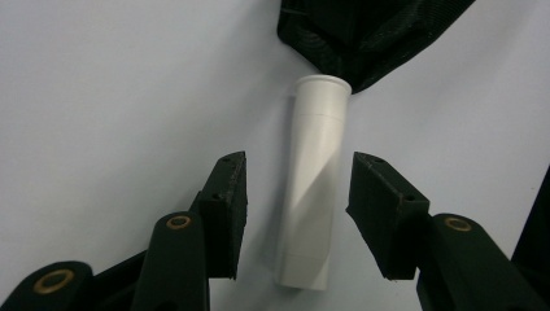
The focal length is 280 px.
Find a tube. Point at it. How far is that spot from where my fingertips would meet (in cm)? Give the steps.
Where the fingertips would meet: pixel (299, 174), depth ≈ 11.4 cm
Tube: pixel (311, 188), depth ≈ 11.9 cm
Ahead = object depth − fingertip depth = 11.9 − 11.4 = 0.5 cm
Right of the fingertips ≈ 0.6 cm
Down from the fingertips ≈ 0.6 cm
Straight-line distance = √(ahead² + right² + down²) = √(0.5² + 0.6² + 0.6²) = 1.0 cm
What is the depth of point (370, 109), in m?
0.15
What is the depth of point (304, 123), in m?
0.13
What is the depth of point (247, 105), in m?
0.15
